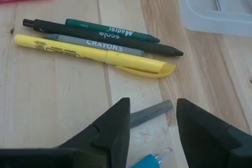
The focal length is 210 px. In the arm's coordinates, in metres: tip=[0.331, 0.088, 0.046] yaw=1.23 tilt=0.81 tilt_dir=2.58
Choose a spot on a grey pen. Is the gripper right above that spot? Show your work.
Grey pen: at (148, 113)
Going straight down, the gripper lands at: (129, 126)
Gap right in the image: about 0.016 m
Gap up in the image: about 0.010 m
Image right, in the arm's axes = (cos(yaw), sin(yaw)) = (cos(1.23), sin(1.23)) = (0.334, 0.942)
Image up, in the arm's axes = (-sin(yaw), cos(yaw)) = (-0.942, 0.334)
Move = gap right * image right + gap up * image up = 0.016 * (0.334, 0.942) + 0.010 * (-0.942, 0.334) = (-0.004, 0.018) m
Goal = tip + move = (0.331, 0.088) + (-0.004, 0.018) = (0.327, 0.106) m
Length of the move = sqrt((-0.004)^2 + 0.018^2) = 0.018 m
Lined up (within 0.02 m)? 0.018 < 0.02, so yes
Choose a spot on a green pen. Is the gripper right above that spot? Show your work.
Green pen: at (111, 30)
Going straight down, the gripper lands at: (129, 126)
Gap right in the image: about -0.020 m
Gap up in the image: about 0.082 m
Image right, in the arm's axes = (cos(yaw), sin(yaw)) = (cos(1.23), sin(1.23)) = (0.334, 0.942)
Image up, in the arm's axes = (-sin(yaw), cos(yaw)) = (-0.942, 0.334)
Move = gap right * image right + gap up * image up = -0.020 * (0.334, 0.942) + 0.082 * (-0.942, 0.334) = (-0.084, 0.009) m
Goal = tip + move = (0.331, 0.088) + (-0.084, 0.009) = (0.247, 0.097) m
Length of the move = sqrt((-0.084)^2 + 0.009^2) = 0.084 m
Lined up (within 0.02 m)? 0.084 >= 0.02, so no
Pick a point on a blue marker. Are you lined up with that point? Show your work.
Blue marker: at (145, 167)
Going straight down, the gripper lands at: (129, 126)
Gap right in the image: about 0.011 m
Gap up in the image: about -0.030 m
Image right, in the arm's axes = (cos(yaw), sin(yaw)) = (cos(1.23), sin(1.23)) = (0.334, 0.942)
Image up, in the arm's axes = (-sin(yaw), cos(yaw)) = (-0.942, 0.334)
Move = gap right * image right + gap up * image up = 0.011 * (0.334, 0.942) + (-0.030) * (-0.942, 0.334) = (0.032, 0.000) m
Goal = tip + move = (0.331, 0.088) + (0.032, 0.000) = (0.363, 0.088) m
Length of the move = sqrt(0.032^2 + 0.000^2) = 0.032 m
Lined up (within 0.02 m)? 0.032 >= 0.02, so no
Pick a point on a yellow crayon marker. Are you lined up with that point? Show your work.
Yellow crayon marker: at (94, 55)
Going straight down, the gripper lands at: (129, 126)
Gap right in the image: about -0.033 m
Gap up in the image: about 0.055 m
Image right, in the arm's axes = (cos(yaw), sin(yaw)) = (cos(1.23), sin(1.23)) = (0.334, 0.942)
Image up, in the arm's axes = (-sin(yaw), cos(yaw)) = (-0.942, 0.334)
Move = gap right * image right + gap up * image up = -0.033 * (0.334, 0.942) + 0.055 * (-0.942, 0.334) = (-0.063, -0.013) m
Goal = tip + move = (0.331, 0.088) + (-0.063, -0.013) = (0.268, 0.075) m
Length of the move = sqrt((-0.063)^2 + (-0.013)^2) = 0.064 m
Lined up (within 0.02 m)? 0.064 >= 0.02, so no
